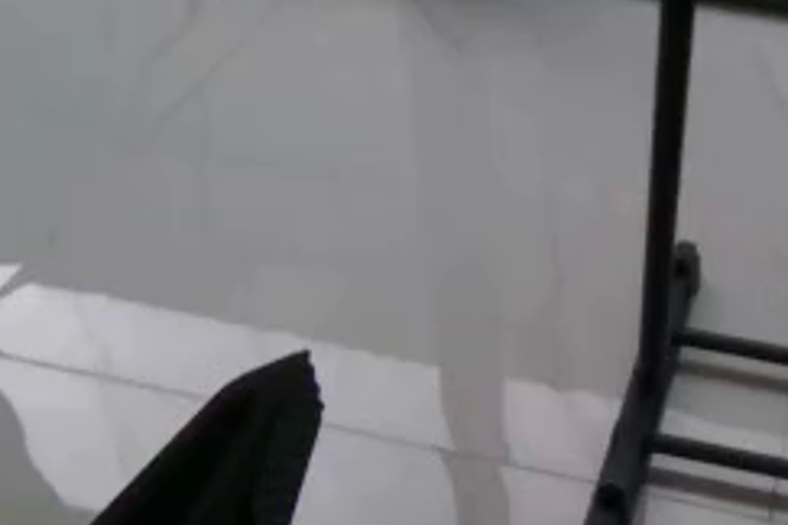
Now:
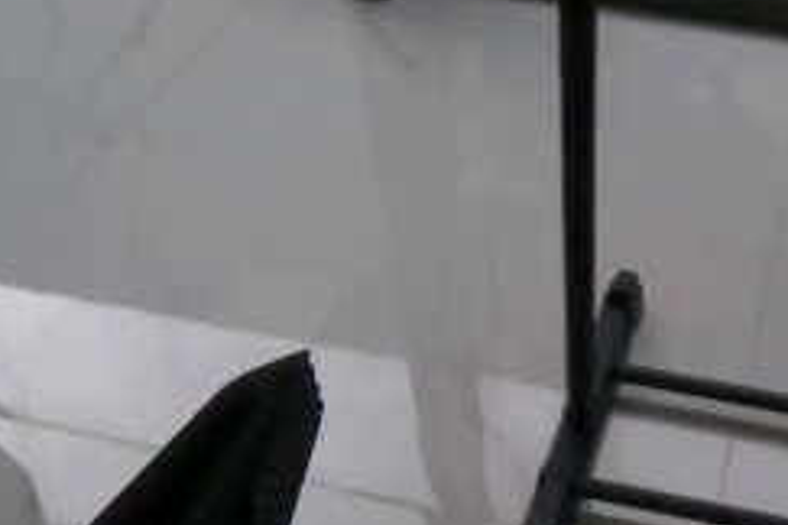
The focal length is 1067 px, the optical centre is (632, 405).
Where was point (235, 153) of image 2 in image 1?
[294, 129]
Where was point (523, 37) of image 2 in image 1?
[567, 21]
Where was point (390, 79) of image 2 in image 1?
[440, 60]
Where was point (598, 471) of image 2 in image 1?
[667, 428]
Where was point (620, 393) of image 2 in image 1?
[683, 356]
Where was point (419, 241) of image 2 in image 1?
[479, 213]
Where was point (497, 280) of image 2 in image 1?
[556, 250]
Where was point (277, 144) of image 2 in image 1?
[335, 120]
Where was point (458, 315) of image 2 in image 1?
[521, 284]
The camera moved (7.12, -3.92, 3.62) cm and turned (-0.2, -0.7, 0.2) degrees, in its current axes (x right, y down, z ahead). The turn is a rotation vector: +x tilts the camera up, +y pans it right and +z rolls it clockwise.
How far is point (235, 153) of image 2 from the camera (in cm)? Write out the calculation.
In image 1: (294, 129)
Lens distortion: small
Corrected for the turn = (294, 129) rotated by (0.2, 0.7, -0.2) degrees = (307, 127)
Disparity in x = 307 - 235 = 72 px
Pixels from centre = 307 - 632 = -325 px
Depth = (focal length * move right - pixels from centre * move ahead) / disparity = (1067 * 7.12 - (-325) * 3.62) / 72 = (7597.04 - (-1176.5)) / 72 = 8773.54 / 72 = 121.9 cm
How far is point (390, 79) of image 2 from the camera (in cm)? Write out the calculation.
In image 1: (440, 60)
Lens distortion: small
Corrected for the turn = (440, 60) rotated by (0.2, 0.7, -0.2) degrees = (452, 57)
Disparity in x = 452 - 390 = 62 px
Pixels from centre = 452 - 632 = -180 px
Depth = (focal length * move right - pixels from centre * move ahead) / disparity = (1067 * 7.12 - (-180) * 3.62) / 62 = (7597.04 - (-651.6)) / 62 = 8248.64 / 62 = 133.0 cm
